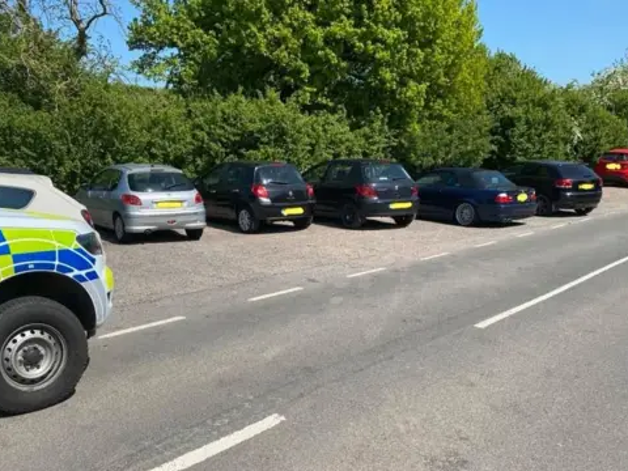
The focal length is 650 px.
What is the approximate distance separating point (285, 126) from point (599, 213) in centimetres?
933

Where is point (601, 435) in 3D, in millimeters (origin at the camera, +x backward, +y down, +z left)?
(-4080, 1239, -1782)

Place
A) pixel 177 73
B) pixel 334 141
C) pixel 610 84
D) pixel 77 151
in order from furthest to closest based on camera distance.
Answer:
1. pixel 610 84
2. pixel 177 73
3. pixel 334 141
4. pixel 77 151

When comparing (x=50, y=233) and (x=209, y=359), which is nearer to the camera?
(x=50, y=233)

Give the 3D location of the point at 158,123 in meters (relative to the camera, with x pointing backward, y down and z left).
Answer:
(-15.80, -2.74, 3.80)

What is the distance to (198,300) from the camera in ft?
25.6

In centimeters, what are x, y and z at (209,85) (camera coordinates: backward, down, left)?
(-2264, -525, 365)

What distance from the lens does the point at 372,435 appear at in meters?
4.02

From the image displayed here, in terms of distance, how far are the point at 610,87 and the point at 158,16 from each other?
97.0 ft

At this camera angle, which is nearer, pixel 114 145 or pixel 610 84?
pixel 114 145

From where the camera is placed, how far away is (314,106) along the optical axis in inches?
872

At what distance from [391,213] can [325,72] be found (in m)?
8.62

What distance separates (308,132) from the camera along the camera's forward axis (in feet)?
60.3

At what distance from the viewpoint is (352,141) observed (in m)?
20.1

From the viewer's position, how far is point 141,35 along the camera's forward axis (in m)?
23.5

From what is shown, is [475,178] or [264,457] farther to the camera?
[475,178]

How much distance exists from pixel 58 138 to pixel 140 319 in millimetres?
8707

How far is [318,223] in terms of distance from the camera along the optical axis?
15.8 meters

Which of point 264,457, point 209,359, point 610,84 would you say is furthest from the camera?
point 610,84

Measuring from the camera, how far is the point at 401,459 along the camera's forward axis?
3707 mm

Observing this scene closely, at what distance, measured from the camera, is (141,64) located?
78.5 ft

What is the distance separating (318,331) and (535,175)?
1379 centimetres

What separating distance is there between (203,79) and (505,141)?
504 inches
